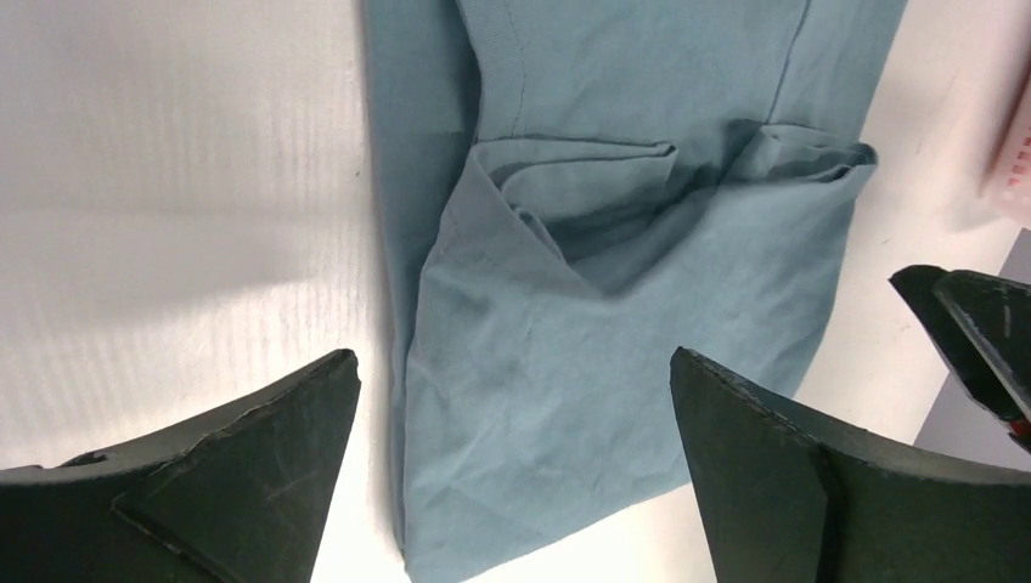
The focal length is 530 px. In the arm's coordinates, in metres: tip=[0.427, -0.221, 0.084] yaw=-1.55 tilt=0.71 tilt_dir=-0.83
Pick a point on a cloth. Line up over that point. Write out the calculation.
Cloth: pixel (646, 219)
Where the gripper would land: (430, 298)
Offset right in the picture ≈ 0.110 m
Offset up in the picture ≈ 0.011 m
Picture right, in the arm's axes = (cos(yaw), sin(yaw)) = (cos(-1.55), sin(-1.55)) = (0.021, -1.000)
Picture up, in the arm's axes = (-sin(yaw), cos(yaw)) = (1.000, 0.021)
Move = offset right × picture right + offset up × picture up = 0.110 × (0.021, -1.000) + 0.011 × (1.000, 0.021) = (0.013, -0.110) m
Goal = tip + move = (0.427, -0.221) + (0.013, -0.110) = (0.440, -0.331) m
Length of the move = √(0.013² + (-0.110)²) = 0.111 m
Already lined up (within 0.02 m)? 0.111 ≥ 0.02, so no
